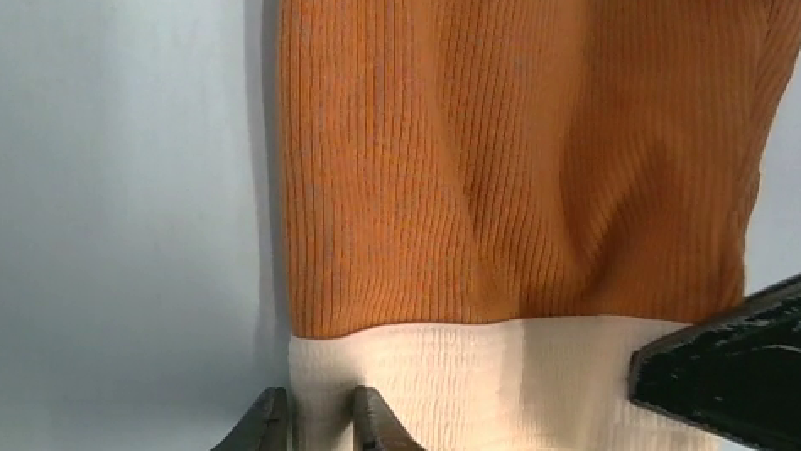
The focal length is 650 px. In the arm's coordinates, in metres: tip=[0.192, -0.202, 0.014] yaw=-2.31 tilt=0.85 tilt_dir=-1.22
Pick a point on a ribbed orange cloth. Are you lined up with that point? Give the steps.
Ribbed orange cloth: pixel (528, 100)
Going straight down, the gripper lands at: (311, 400)
Gap right in the picture ≈ 0.051 m
Gap up in the picture ≈ 0.068 m
Picture right, in the arm's axes = (cos(yaw), sin(yaw)) = (cos(-2.31), sin(-2.31)) = (-0.674, -0.739)
Picture up, in the arm's axes = (-sin(yaw), cos(yaw)) = (0.739, -0.674)
Move = gap right * picture right + gap up * picture up = 0.051 * (-0.674, -0.739) + 0.068 * (0.739, -0.674) = (0.016, -0.084) m
Target = tip + move = (0.192, -0.202) + (0.016, -0.084) = (0.208, -0.286) m
Length of the move = sqrt(0.016^2 + (-0.084)^2) = 0.086 m
Lined up (within 0.02 m)? 0.086 >= 0.02, so no
